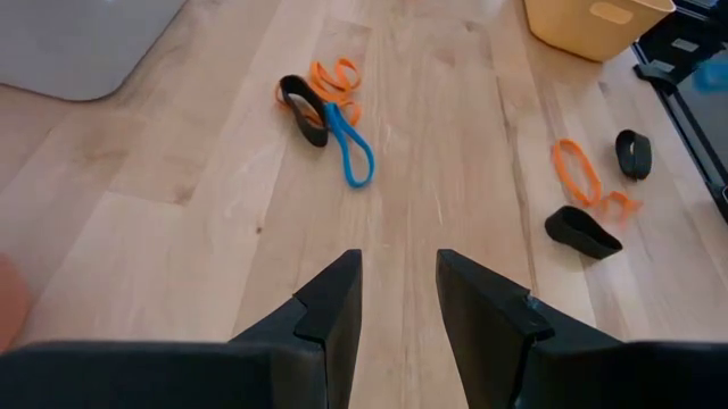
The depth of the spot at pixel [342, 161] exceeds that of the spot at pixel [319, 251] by 4cm.
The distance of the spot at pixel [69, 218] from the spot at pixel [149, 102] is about 10cm.
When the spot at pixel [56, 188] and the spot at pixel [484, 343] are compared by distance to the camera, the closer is the spot at pixel [484, 343].
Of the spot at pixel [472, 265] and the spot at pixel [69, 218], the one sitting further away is the spot at pixel [69, 218].
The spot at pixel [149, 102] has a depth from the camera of 26cm.
